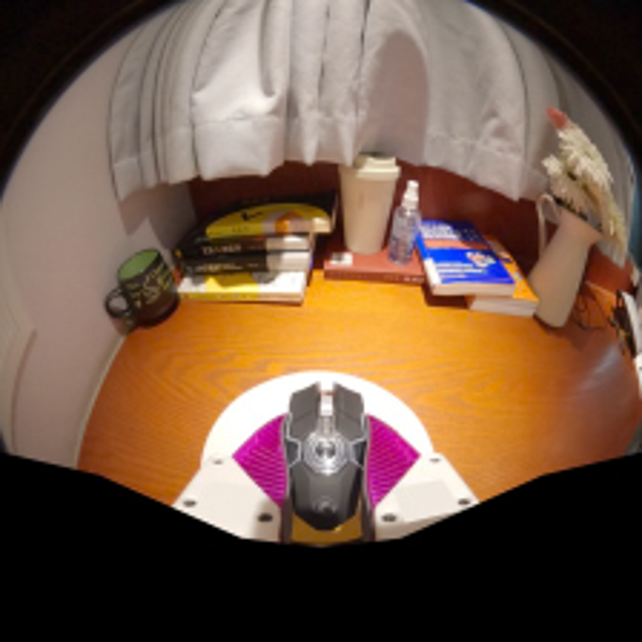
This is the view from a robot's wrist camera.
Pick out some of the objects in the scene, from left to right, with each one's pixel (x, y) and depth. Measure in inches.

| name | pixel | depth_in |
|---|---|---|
| black mug | [144, 293] | 11.7 |
| book | [193, 245] | 14.8 |
| book | [247, 262] | 14.4 |
| white round plate | [253, 408] | 9.9 |
| book | [288, 288] | 13.8 |
| book | [302, 213] | 14.5 |
| book | [342, 265] | 15.4 |
| white travel cup | [368, 184] | 12.2 |
| clear spray bottle | [408, 216] | 12.8 |
| book | [457, 259] | 13.9 |
| book | [523, 302] | 12.4 |

